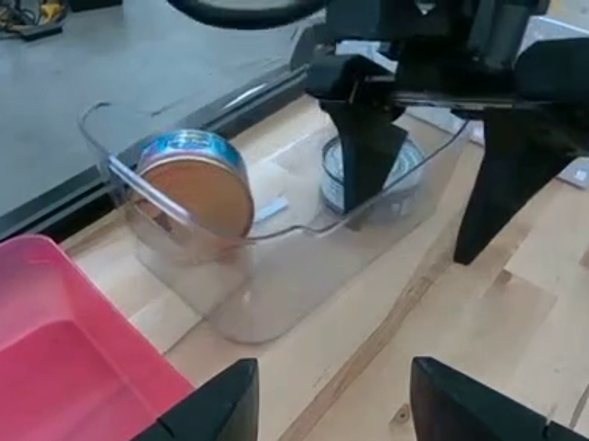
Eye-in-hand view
In this frame rotated by 180 degrees, is the tin can at pixel (190, 164) to the right or left of the tuna can at pixel (393, 206)?
right
If this photo were printed and then turned round through a full circle, which side would the tin can at pixel (190, 164) be on, left or right?
left
